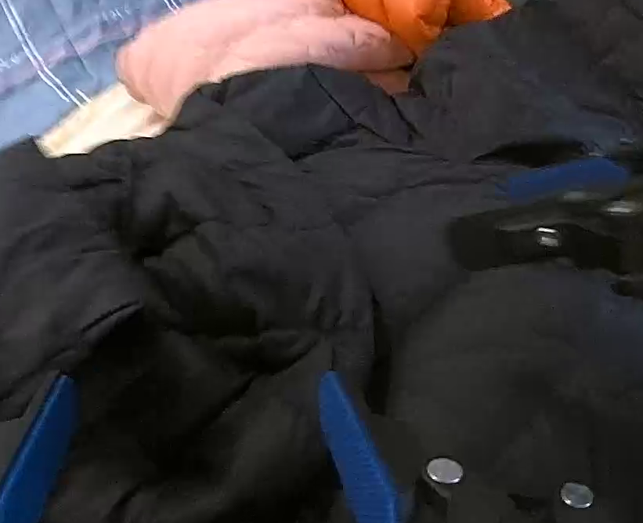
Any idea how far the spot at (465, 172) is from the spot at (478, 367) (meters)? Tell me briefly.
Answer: ~0.126 m
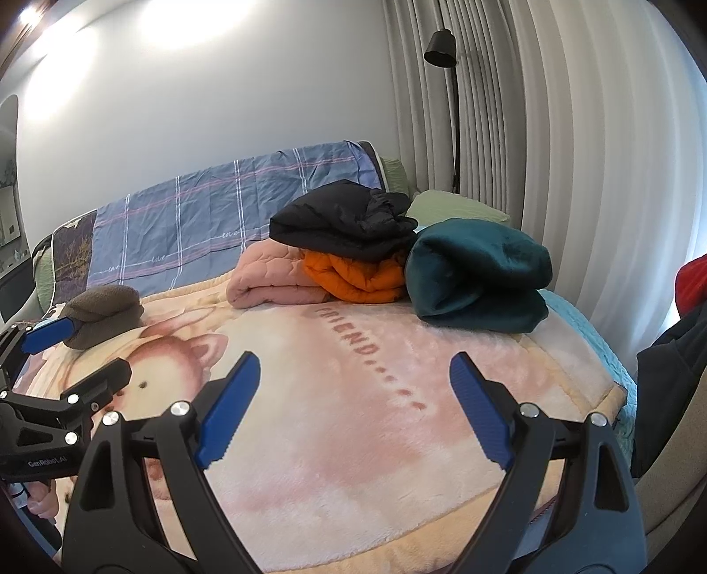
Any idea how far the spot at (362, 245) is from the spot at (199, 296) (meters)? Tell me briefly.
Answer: ~0.544 m
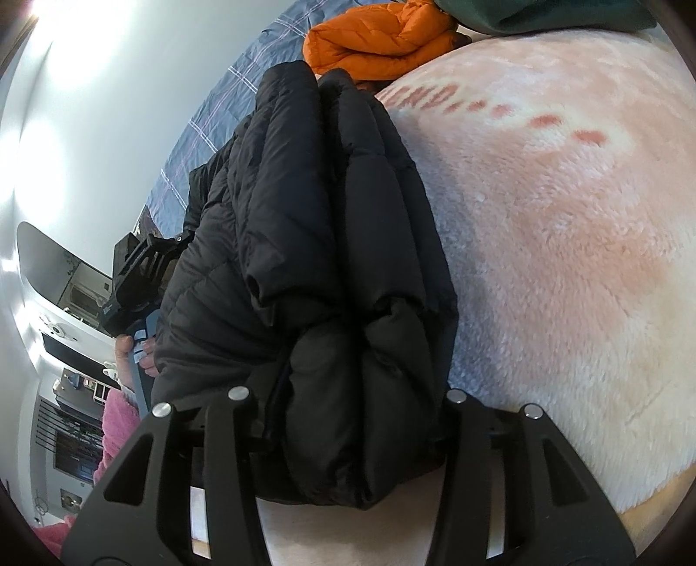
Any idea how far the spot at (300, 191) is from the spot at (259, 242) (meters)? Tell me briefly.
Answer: ~0.024 m
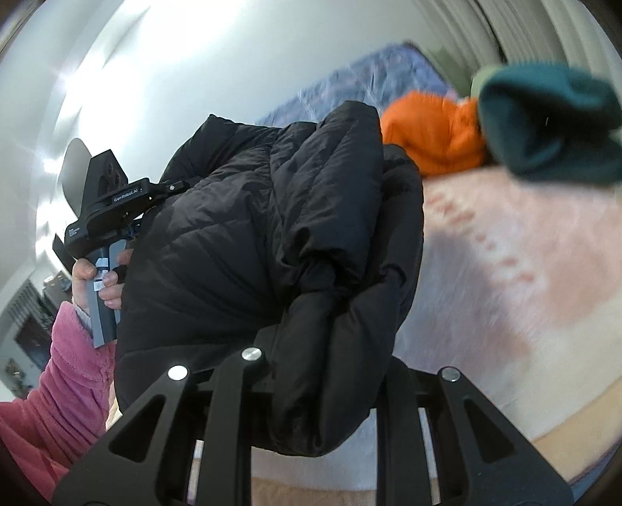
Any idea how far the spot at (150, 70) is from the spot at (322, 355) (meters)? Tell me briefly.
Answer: ~1.893 m
